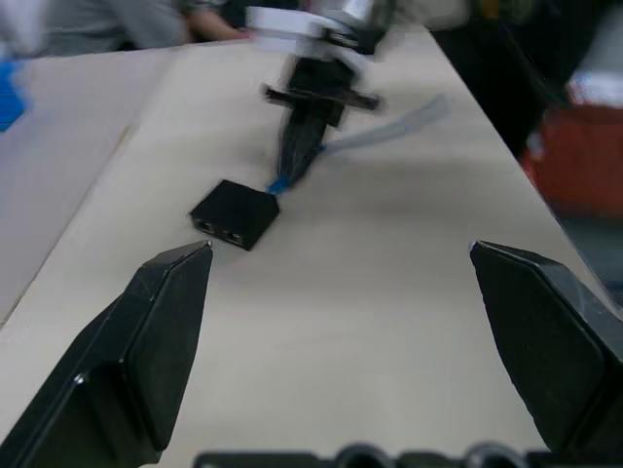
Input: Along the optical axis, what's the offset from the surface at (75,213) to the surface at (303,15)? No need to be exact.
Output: Around -3 in
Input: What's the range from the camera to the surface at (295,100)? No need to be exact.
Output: Around 13 in
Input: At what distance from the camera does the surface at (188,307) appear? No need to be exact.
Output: Around 3 in
